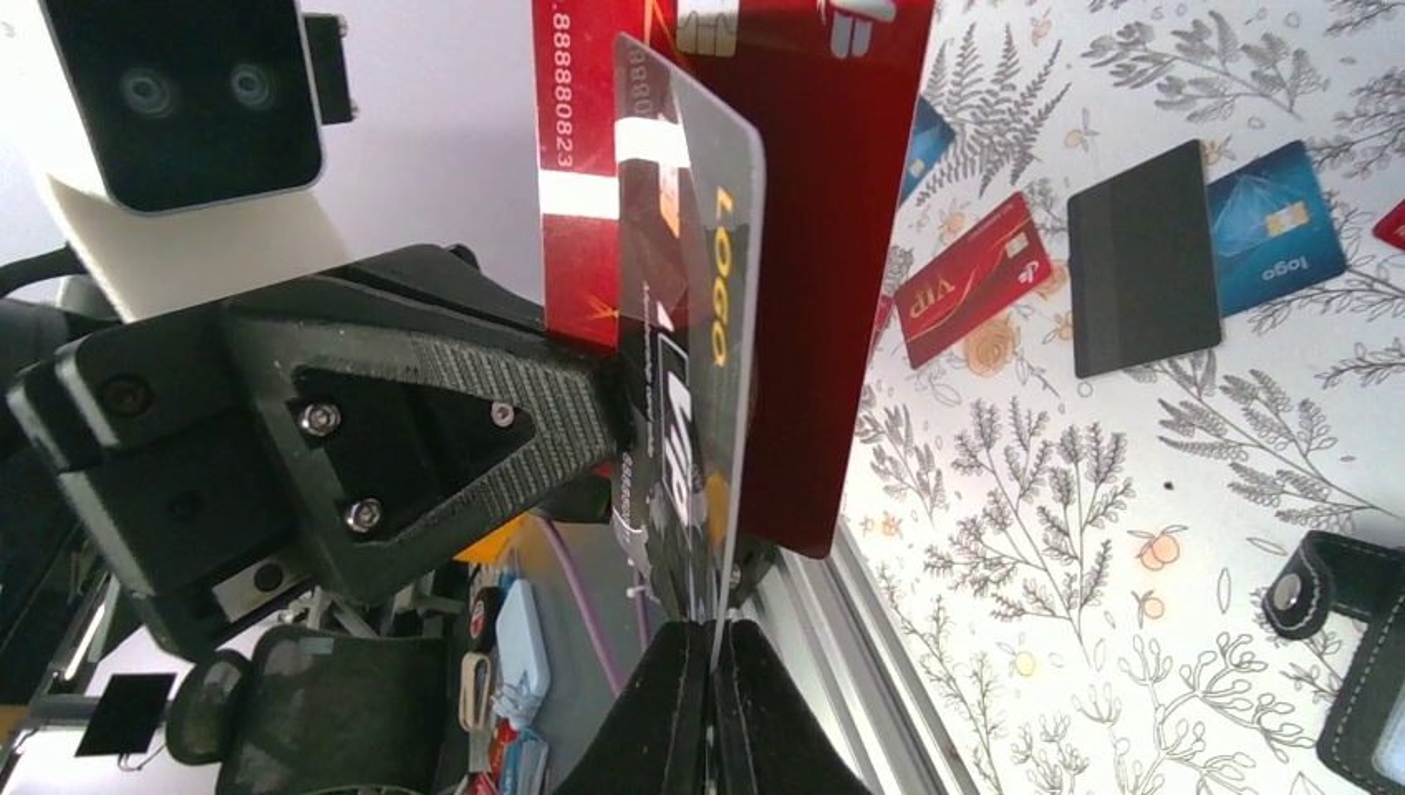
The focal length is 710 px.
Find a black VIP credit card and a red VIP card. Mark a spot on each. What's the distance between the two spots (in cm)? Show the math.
Black VIP credit card: at (690, 158), depth ≈ 7.9 cm
Red VIP card: at (983, 274), depth ≈ 34.3 cm
Offset across the image ≈ 14.1 cm
Depth offset = 34.3 - 7.9 = 26.4 cm
Straight-line distance = sqrt(offset across the image^2 + depth offset^2) = sqrt(14.1^2 + 26.4^2) = 29.9 cm
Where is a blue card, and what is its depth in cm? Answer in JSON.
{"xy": [1279, 255], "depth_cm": 23.3}
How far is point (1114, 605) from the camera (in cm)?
25.2
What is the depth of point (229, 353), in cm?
13.4
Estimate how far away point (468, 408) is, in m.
0.155
